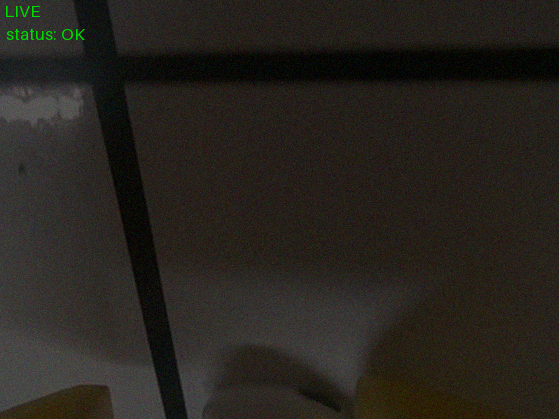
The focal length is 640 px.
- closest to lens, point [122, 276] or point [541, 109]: Point [541, 109]
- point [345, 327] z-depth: 3.6 in
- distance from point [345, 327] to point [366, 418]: 0.5 in
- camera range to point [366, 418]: 3.4 in
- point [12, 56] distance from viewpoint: 2.8 in
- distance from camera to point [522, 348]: 3.5 in
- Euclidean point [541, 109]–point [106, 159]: 2.0 in
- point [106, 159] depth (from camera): 3.1 in
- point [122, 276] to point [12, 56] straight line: 1.4 in
